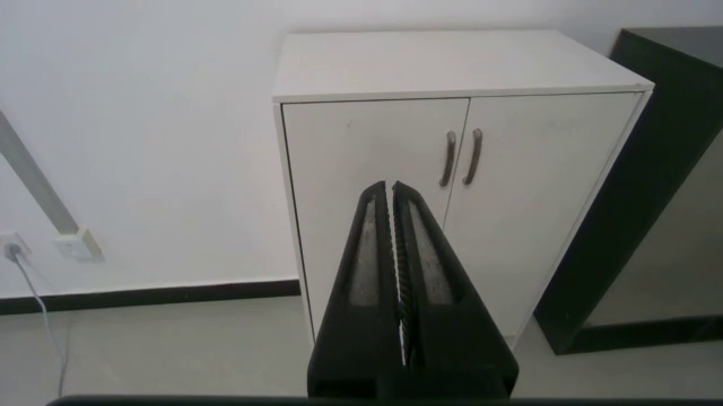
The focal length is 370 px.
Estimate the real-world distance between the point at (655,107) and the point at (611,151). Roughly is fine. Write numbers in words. seventeen centimetres
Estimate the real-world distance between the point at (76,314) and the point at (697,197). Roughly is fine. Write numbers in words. one hundred thirty-eight centimetres
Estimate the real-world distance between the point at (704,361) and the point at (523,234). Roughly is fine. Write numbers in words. seventy-seven centimetres
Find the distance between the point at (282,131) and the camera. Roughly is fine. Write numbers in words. forty-two centimetres
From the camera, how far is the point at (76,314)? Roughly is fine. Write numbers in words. ninety-eight centimetres
